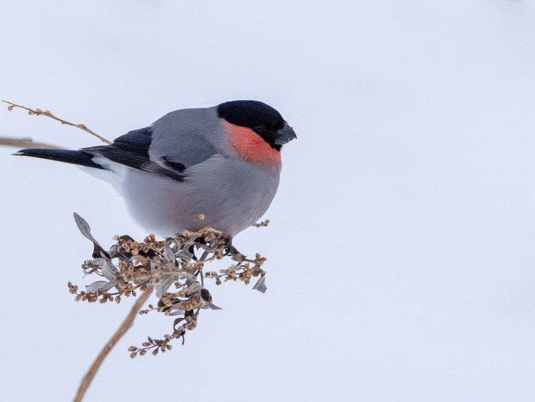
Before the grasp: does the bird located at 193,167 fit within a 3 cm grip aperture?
Nope
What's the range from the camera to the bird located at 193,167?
47.5 cm
